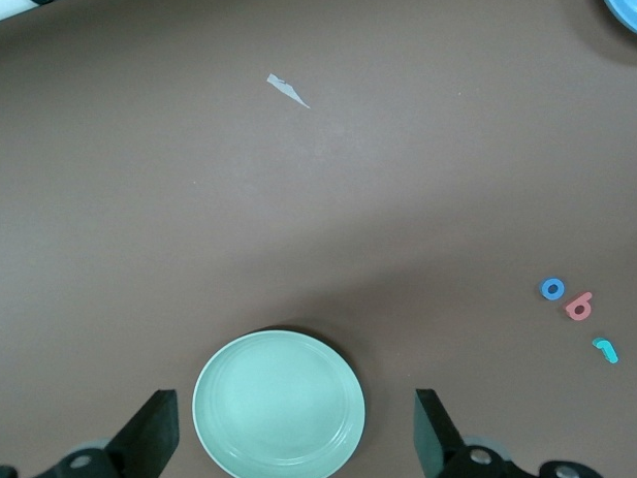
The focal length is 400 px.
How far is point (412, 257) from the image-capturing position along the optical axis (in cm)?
44.6

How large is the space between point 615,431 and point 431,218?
339 mm

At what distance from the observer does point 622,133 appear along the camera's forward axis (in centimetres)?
42.0

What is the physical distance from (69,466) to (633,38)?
21.99 inches

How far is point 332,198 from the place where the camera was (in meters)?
0.442

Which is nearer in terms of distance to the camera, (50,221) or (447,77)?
(447,77)

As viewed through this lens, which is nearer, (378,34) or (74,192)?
(378,34)

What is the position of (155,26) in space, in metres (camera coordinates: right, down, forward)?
(-0.173, -0.225, 0.426)

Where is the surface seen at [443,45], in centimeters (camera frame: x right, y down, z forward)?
(13.0, -20.1, 41.7)

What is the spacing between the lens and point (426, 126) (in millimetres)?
428

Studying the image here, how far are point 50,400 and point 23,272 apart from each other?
0.162m

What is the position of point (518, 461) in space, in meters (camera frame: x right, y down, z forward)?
(0.243, 0.270, 0.472)

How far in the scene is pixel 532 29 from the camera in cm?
41.1

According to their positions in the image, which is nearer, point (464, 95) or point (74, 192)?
point (464, 95)

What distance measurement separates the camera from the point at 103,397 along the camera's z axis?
1.588ft

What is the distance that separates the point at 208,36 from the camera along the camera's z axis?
425 mm

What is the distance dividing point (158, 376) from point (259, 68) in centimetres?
37.3

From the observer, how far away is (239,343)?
455 mm

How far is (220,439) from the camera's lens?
470 mm

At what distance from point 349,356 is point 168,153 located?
308 mm

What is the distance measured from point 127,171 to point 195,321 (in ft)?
0.610
